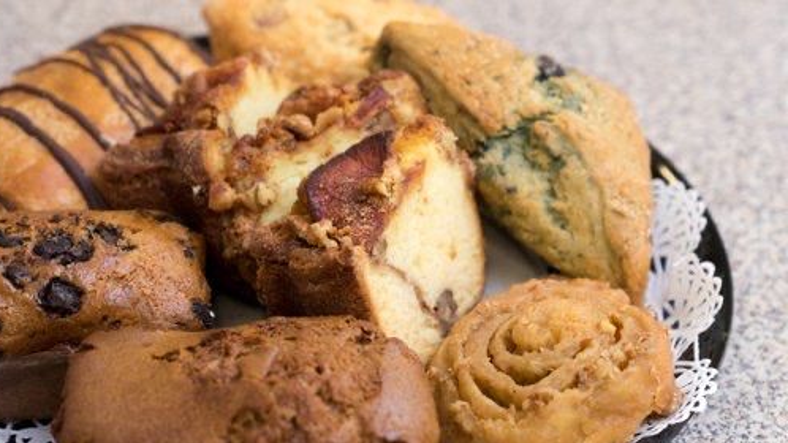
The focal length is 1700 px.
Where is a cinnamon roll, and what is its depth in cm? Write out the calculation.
Position in the image: (549, 377)
Edges: (439, 412), (666, 336)
Apparent size = √((666 - 439)² + (412 - 336)²) = 239 px
Actual size ≈ 7.3 cm
Depth = focal length · actual size / apparent size = 1700 · 7.3 / 239 = 51.9 cm
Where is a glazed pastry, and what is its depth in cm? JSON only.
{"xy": [37, 133], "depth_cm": 60.3}
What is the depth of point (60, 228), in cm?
54.1
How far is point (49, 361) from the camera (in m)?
0.531
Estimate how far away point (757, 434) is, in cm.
56.4
